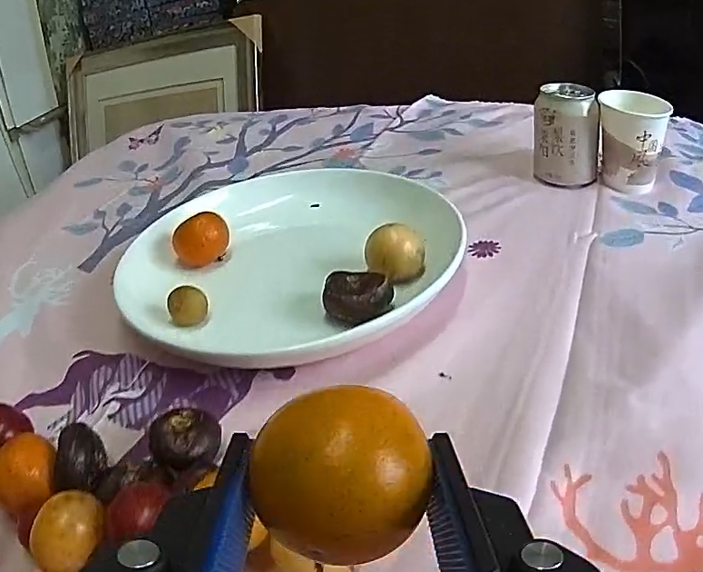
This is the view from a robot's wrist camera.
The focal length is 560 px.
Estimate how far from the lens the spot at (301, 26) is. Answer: 126.1 centimetres.
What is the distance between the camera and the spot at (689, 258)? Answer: 36.3 centimetres.
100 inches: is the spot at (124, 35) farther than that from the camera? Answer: No.
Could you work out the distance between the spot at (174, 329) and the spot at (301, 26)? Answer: 111.7 centimetres.
